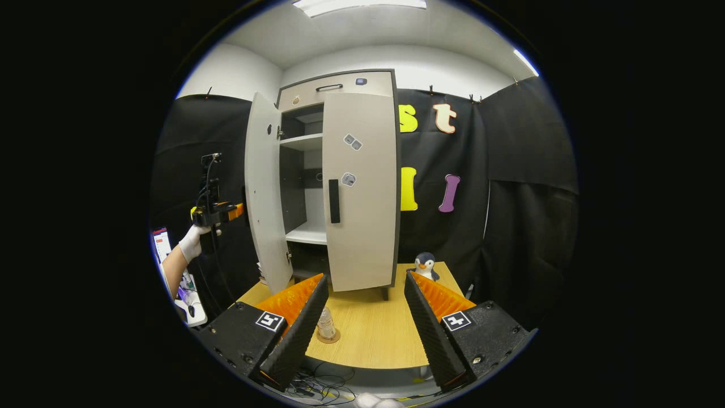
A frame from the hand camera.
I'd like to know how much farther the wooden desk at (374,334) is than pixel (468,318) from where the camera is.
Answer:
About 432 millimetres
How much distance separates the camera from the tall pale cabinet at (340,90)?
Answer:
About 459 millimetres
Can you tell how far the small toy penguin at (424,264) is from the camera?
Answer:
About 714 millimetres
